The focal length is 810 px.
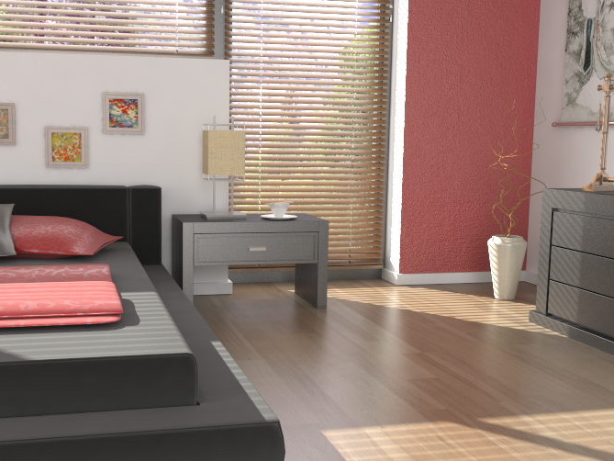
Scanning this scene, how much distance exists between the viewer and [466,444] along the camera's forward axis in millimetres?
2197

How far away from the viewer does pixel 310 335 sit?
3.37 m

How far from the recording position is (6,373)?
1.76m

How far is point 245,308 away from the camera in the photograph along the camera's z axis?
153 inches

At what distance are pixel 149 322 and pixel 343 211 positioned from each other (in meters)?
2.62

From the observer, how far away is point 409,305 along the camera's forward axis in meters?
4.05

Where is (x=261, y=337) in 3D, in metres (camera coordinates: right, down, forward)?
(-0.19, 0.44, 3.32)

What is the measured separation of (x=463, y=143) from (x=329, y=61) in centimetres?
88

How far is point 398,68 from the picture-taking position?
4.59 meters

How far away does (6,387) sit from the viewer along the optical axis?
5.77 ft

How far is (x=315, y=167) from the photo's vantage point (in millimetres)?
4658

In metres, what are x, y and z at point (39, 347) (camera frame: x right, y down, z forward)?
(-0.63, 0.28, 1.89)

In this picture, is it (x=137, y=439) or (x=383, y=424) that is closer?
(x=137, y=439)

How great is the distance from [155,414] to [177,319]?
3.21 feet

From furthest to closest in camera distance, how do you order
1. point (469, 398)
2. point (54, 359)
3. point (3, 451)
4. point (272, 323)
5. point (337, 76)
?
1. point (337, 76)
2. point (272, 323)
3. point (469, 398)
4. point (54, 359)
5. point (3, 451)

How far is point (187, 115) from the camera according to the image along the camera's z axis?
4.08 metres

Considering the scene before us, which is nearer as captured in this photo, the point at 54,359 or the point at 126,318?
the point at 54,359

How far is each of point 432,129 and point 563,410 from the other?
2344 mm

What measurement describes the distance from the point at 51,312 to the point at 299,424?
0.76 meters

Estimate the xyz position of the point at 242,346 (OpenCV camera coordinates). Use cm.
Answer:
(-25, 45, 316)

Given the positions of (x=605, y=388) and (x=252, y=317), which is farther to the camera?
(x=252, y=317)

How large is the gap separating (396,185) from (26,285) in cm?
264

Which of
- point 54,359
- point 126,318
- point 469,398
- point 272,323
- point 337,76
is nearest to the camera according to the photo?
point 54,359
